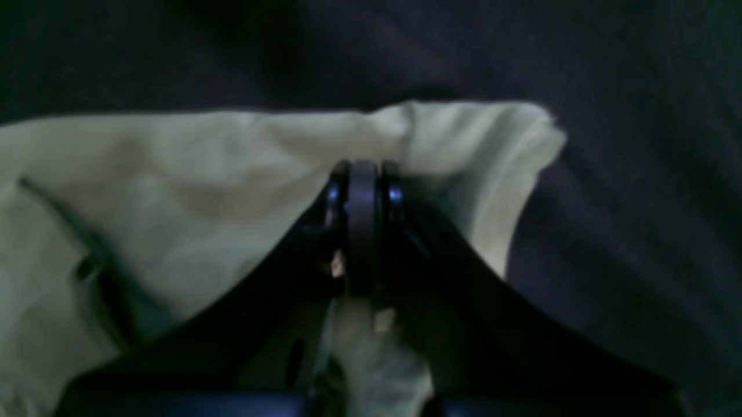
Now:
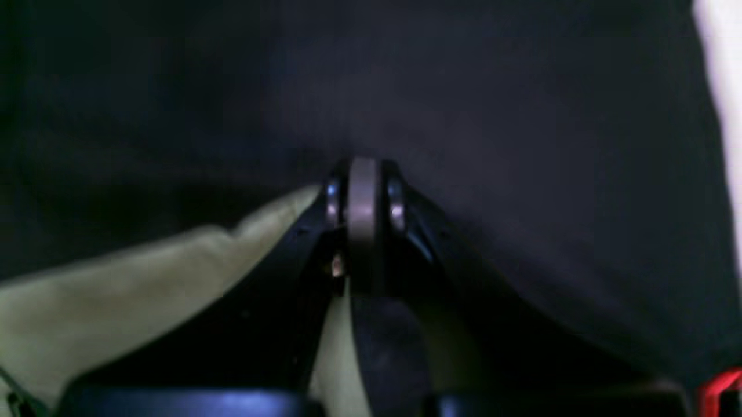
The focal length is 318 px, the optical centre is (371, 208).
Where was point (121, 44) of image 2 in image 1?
out of view
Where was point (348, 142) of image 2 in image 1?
[556, 19]
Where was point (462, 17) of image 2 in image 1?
out of view
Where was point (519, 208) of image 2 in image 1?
[733, 146]
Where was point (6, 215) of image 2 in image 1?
[138, 47]
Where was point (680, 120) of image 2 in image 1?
out of view
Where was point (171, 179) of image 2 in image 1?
[330, 34]
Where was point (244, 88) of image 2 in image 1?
out of view
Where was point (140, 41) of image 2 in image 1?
out of view
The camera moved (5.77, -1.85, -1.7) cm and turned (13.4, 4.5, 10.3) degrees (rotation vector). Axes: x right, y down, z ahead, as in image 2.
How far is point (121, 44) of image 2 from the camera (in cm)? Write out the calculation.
Same point in image 1: out of view, so can't triangulate
Depth ~ 14.2 cm
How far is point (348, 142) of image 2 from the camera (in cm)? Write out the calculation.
Same point in image 1: (556, 19)
Lens distortion: small
Without the rotation = (556, 19) rotated by (-13.4, -4.5, -10.3) degrees = (482, 90)
Shift in x = 482 - 348 = 134 px
Pixels from centre = 482 - 371 = 111 px
Depth = (focal length * move right - pixels from centre * move ahead) / shift = (318 * 5.77 - 111 * (-1.7)) / 134 = (1834.86 - (-188.7)) / 134 = 2023.56 / 134 = 15.1 cm
